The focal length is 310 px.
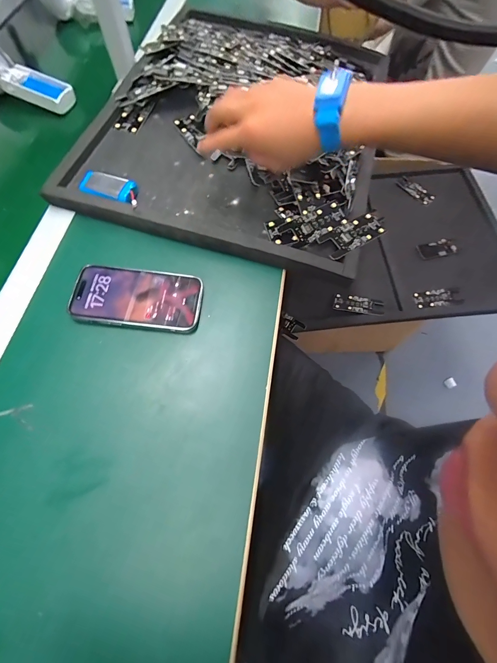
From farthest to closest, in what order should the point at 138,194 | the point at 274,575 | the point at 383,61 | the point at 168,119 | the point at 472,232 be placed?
the point at 472,232, the point at 383,61, the point at 168,119, the point at 138,194, the point at 274,575

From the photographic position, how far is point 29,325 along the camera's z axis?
1.175ft

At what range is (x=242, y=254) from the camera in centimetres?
39.9

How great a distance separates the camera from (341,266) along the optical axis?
391 millimetres

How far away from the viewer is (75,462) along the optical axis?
312 mm

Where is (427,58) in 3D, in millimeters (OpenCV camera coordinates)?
(387, -591, 663)

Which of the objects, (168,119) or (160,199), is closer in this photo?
(160,199)

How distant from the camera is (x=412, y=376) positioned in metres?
1.08

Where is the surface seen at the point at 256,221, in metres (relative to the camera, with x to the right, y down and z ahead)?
(0.010, -0.149, 0.416)

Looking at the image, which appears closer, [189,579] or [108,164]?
[189,579]

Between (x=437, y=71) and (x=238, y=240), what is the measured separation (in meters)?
0.72

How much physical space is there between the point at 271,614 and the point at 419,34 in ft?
3.28

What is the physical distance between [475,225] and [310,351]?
1.901 feet

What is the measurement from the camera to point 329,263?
392 mm

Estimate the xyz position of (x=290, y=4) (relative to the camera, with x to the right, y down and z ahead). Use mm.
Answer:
(86, -666, 623)

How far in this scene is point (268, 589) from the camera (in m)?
0.36

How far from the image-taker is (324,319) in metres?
0.63

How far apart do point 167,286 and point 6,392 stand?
0.668 ft

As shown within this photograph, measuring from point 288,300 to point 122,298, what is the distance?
0.34 metres

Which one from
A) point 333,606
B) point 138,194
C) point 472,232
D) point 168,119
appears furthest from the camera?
point 472,232

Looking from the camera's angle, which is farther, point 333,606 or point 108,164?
point 108,164

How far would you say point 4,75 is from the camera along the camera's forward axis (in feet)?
1.59

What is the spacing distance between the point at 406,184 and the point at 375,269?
0.28 metres
